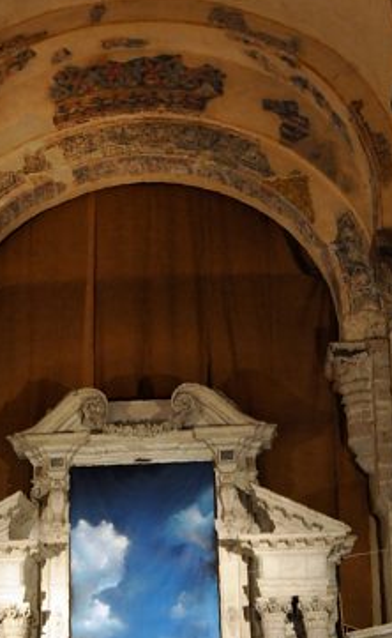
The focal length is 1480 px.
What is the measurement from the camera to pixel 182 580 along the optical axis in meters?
14.5

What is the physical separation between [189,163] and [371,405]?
11.4 ft

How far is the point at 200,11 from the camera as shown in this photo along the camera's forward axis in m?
14.7

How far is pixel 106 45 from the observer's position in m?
15.2

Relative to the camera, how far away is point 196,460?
15.0 m

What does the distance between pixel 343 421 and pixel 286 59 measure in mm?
3698

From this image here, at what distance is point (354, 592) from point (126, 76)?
5826mm

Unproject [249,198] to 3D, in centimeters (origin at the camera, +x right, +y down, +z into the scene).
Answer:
(58, -130, 1631)

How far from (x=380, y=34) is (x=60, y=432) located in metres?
5.00

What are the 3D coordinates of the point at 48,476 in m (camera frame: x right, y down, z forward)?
(-1.49, 1.59, 14.90)

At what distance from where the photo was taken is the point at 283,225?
53.4 ft

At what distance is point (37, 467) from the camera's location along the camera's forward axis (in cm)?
1502

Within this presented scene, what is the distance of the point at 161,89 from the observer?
15836mm

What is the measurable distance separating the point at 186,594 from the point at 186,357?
2.63 m

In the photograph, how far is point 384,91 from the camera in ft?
45.2

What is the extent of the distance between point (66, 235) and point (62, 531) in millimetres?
3524

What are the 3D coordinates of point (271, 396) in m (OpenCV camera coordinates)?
(0.79, 0.81, 15.54)

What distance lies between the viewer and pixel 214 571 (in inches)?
573
